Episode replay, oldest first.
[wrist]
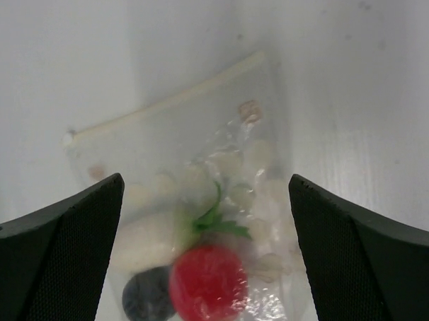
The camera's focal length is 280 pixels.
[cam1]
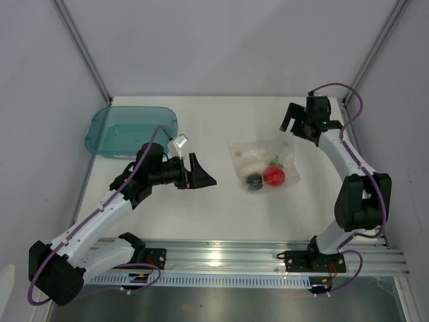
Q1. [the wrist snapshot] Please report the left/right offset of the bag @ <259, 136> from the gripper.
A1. right by 5.6 centimeters

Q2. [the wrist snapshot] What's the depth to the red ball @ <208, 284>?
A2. ~25.5 centimeters

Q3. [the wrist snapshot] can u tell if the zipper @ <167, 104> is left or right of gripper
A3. left

